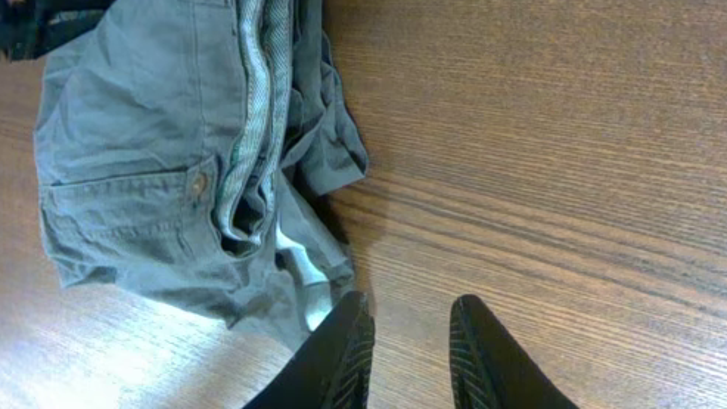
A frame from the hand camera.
Does the shorts at pixel (162, 130) lie on the left-hand or right-hand side of the gripper? Reply in plain English. -> The side of the gripper that the shorts at pixel (162, 130) is on is the left.
Given the gripper's current pointing direction, how far ahead of the fingertips is the shorts at pixel (162, 130), in centimeters? No need to be exact. Reply in plain English. -> The forward offset of the shorts at pixel (162, 130) from the gripper's fingertips along the tool axis is 18 cm.
